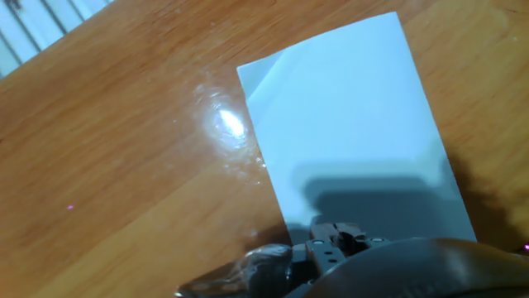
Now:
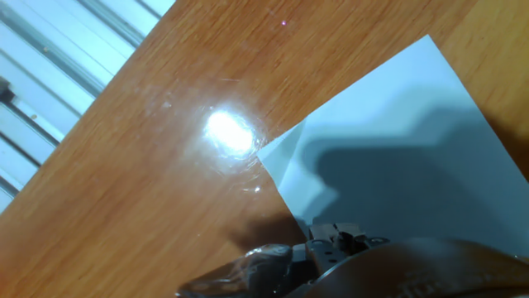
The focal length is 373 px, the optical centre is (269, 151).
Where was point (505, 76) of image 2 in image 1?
[446, 59]
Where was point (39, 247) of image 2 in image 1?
[46, 97]
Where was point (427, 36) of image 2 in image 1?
[393, 12]
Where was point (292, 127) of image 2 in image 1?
[269, 55]
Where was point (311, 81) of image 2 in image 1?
[293, 23]
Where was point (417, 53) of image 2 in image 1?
[381, 23]
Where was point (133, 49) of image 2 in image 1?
out of view
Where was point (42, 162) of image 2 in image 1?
[66, 32]
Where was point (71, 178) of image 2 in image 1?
[86, 50]
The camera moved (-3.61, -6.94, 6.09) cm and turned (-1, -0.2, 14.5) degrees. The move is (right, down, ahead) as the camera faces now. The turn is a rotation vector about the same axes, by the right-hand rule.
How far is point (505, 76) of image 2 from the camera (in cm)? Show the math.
Same point in image 1: (446, 59)
Lens distortion: small
With the camera's turn undone = (446, 59) rotated by (1, 0.2, -14.5) degrees = (419, 10)
Disparity in x = 419 − 505 = -86 px
Pixels from centre = 419 − 269 = 150 px
Depth = (focal length × move right − pixels from centre × move ahead) ÷ disparity = (373 × (-3.61) − 150 × 6.09) ÷ (-86) = (-1346.53 − 913.5) ÷ (-86) = -2260.03 ÷ (-86) = 26.3 cm
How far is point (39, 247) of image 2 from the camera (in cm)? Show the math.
Same point in image 1: (46, 97)
Lens distortion: small
With the camera's turn undone = (46, 97) rotated by (1, 0.2, -14.5) degrees = (40, 148)
Disparity in y = 148 − 247 = -99 px
Pixels from centre = 148 − 151 = -3 px
Depth = (focal length × move down − pixels from centre × move ahead) ÷ disparity = (373 × (-6.94) − (-3) × 6.09) ÷ (-99) = (-2588.62 − (-18.27)) ÷ (-99) = -2570.35 ÷ (-99) = 26.0 cm
